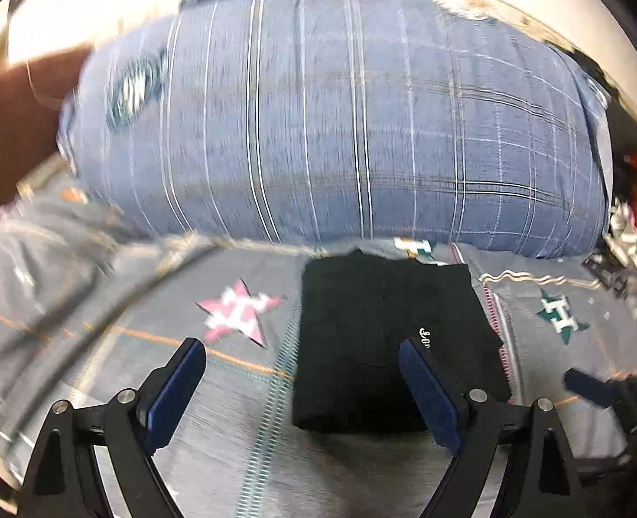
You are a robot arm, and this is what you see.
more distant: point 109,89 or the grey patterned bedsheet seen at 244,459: point 109,89
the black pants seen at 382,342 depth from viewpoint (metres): 0.20
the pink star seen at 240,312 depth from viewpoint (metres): 0.29
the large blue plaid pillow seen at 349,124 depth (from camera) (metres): 0.35
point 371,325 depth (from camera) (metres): 0.21
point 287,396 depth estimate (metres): 0.21
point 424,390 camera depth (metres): 0.09
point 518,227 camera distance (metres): 0.39
